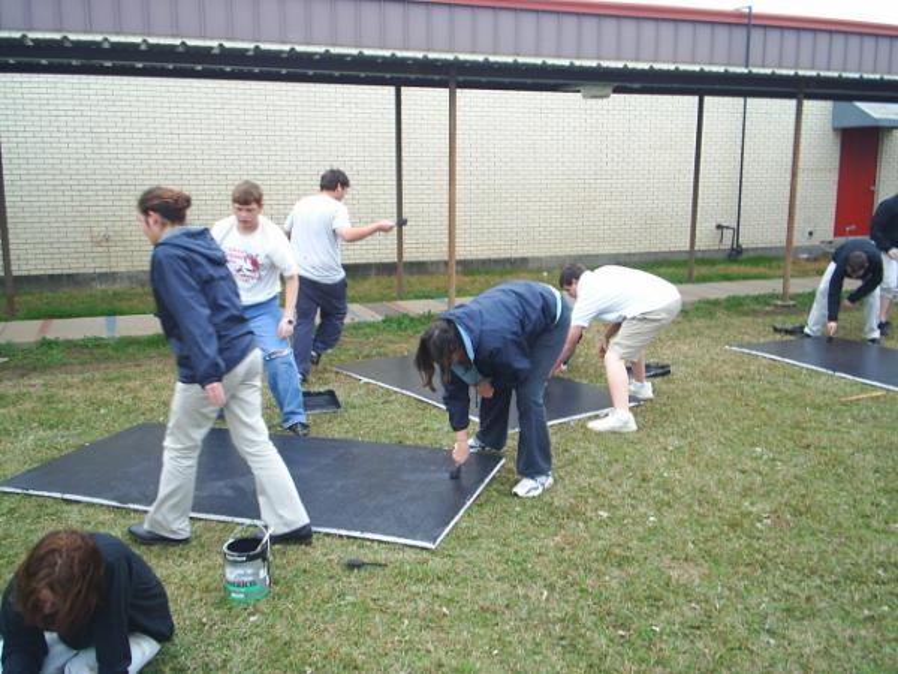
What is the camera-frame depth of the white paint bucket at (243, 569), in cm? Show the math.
Edge pixels: (246, 527), (247, 601)
Physical span across the line of sight ≈ 28.7 cm
Span in the image = √((247 - 246)² + (601 - 527)²) = 74 px
Focal length ≈ 820 px
Distance = focal length × physical span / span in the image = 820 × 28.7 / 74 = 318.0 cm
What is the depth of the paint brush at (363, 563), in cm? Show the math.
Edge pixels: (344, 564), (387, 564)
Physical span across the line of sight ≈ 18.2 cm
Span in the image = 387 - 344 = 43 px
Distance = focal length × physical span / span in the image = 820 × 18.2 / 43 = 347.1 cm
